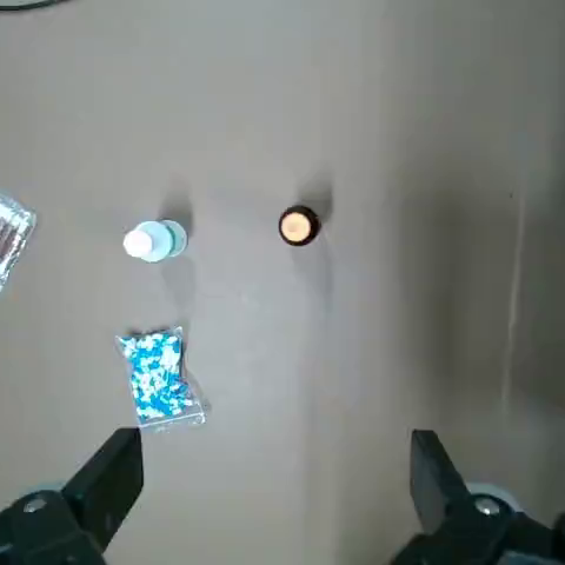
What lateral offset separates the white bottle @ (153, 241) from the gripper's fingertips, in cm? 16.1cm to the left or so.
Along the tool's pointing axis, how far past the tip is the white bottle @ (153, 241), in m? 0.350m from the fingertips.
